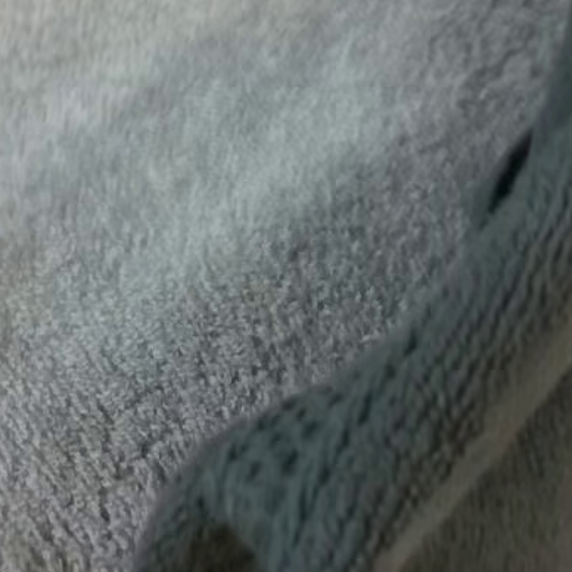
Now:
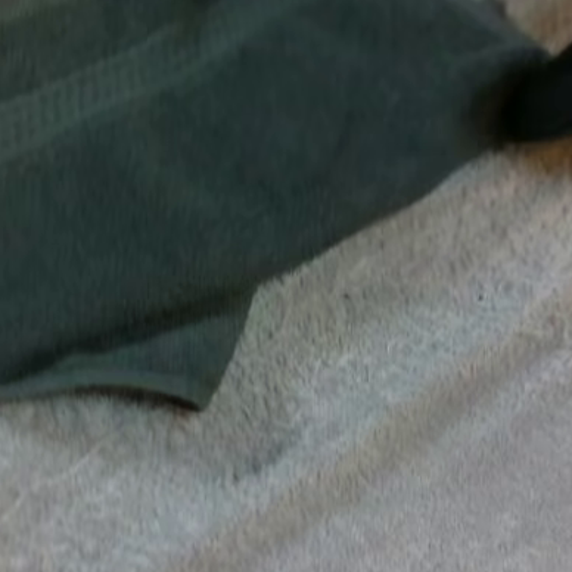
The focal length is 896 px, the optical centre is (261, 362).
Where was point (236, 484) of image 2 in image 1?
out of view
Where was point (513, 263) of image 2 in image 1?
out of view
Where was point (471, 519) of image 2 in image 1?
out of view
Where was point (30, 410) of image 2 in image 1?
out of view
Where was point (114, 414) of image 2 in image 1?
out of view
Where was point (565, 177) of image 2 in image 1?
out of view
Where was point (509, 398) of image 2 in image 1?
out of view
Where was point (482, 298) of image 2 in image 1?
out of view
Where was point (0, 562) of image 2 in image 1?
out of view
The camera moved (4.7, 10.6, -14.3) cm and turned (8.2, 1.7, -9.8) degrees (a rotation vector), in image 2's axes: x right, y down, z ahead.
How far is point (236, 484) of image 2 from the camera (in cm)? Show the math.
Match in image 1: out of view, so can't triangulate
Depth by eye ≈ 34.3 cm
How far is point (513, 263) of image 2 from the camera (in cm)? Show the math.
Match in image 1: out of view, so can't triangulate
Depth by eye ≈ 40.9 cm
